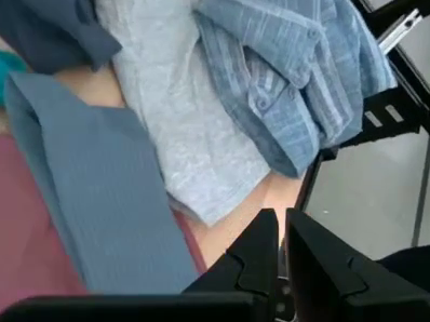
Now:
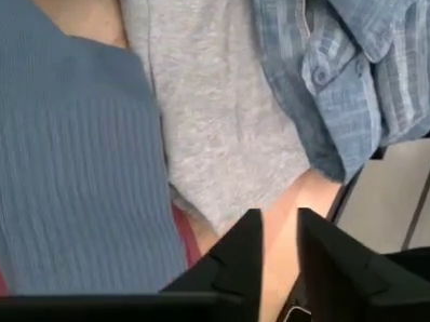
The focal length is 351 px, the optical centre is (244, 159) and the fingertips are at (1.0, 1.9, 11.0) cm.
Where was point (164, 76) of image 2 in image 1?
[153, 121]
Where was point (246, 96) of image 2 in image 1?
[213, 126]
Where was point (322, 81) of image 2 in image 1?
[264, 107]
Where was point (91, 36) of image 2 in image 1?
[103, 104]
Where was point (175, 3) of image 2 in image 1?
[154, 73]
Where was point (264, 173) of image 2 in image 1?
[234, 178]
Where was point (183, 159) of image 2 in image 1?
[173, 174]
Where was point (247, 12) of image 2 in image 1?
[205, 69]
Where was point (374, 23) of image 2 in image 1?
[291, 62]
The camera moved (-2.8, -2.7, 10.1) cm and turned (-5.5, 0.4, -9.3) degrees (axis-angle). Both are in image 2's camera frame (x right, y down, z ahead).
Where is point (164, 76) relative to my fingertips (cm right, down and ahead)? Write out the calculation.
Same point in image 1: (153, 121)
Lens distortion: small
With the camera's turn undone = (153, 121) rotated by (5.5, -0.4, 9.3) degrees = (159, 72)
Shift in x = 159 - 164 = -5 px, too small to triangulate
Depth ≈ 21.5 cm
Right of the camera = (x - centre x) * depth / focal length = (164 - 244) * 21.5 / 351 = -4.9 cm
Down from the camera = (y - centre y) * depth / focal length = (76 - 159) * 21.5 / 351 = -5.1 cm
From the fingertips = (right, down, depth) - fingertips = (-4.9, -5.1, 21.5) - (1.0, 1.9, 11.0) = (-5.9, -7.0, 10.5) cm
Would closing now pinch that exact spot? no
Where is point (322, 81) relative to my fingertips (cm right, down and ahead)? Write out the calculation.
Same point in image 1: (264, 107)
Lens distortion: small
With the camera's turn undone = (264, 107) rotated by (5.5, -0.4, 9.3) degrees = (273, 76)
Shift in x = 273 - 322 = -49 px
Pixels from centre = 273 - 244 = 29 px
Depth = (focal length * move right - pixels from centre * move ahead) / shift = (351 * (-2.8) - 29 * 10.1) / (-49) = (-982.8 - 292.9) / (-49) = -1275.7 / (-49) = 26.0 cm
Right of the camera = (x - centre x) * depth / focal length = (322 - 244) * 26.0 / 351 = 5.8 cm
Down from the camera = (y - centre y) * depth / focal length = (81 - 159) * 26.0 / 351 = -5.8 cm
From the fingertips = (right, down, depth) - fingertips = (5.8, -5.8, 26.0) - (1.0, 1.9, 11.0) = (4.8, -7.7, 15.0) cm
Would closing now pinch that exact spot? no
